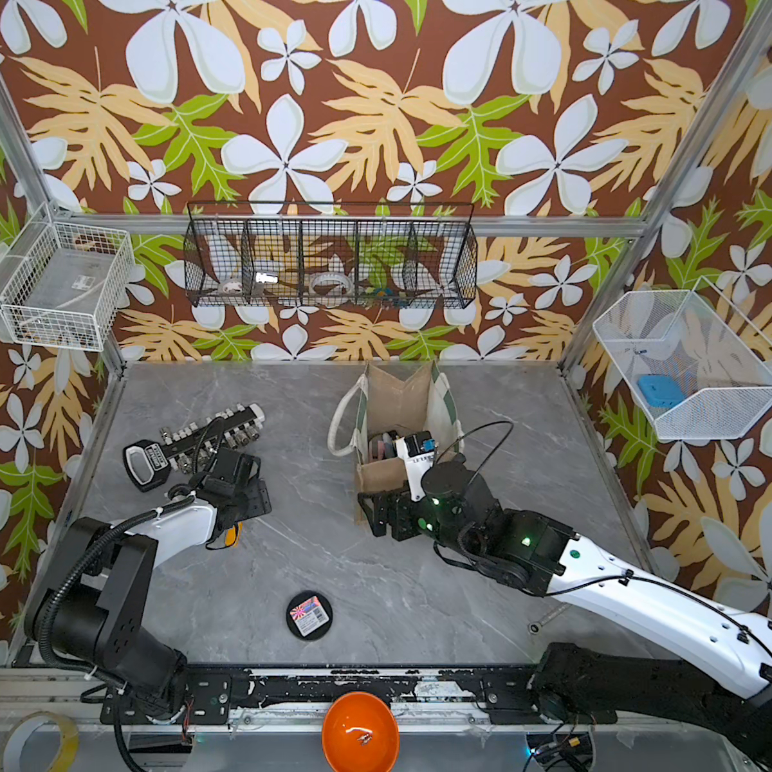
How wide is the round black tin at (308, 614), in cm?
8.2
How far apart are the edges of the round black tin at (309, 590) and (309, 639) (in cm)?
7.8
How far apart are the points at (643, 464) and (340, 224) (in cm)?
79.7
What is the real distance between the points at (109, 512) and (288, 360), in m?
0.57
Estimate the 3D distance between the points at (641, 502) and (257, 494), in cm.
80.2
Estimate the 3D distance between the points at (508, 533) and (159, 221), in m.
0.84
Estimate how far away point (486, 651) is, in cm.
80.9
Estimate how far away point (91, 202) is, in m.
0.93
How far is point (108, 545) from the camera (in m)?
0.50
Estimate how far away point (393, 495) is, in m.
0.65
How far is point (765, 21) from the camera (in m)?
0.69
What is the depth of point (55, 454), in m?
0.99
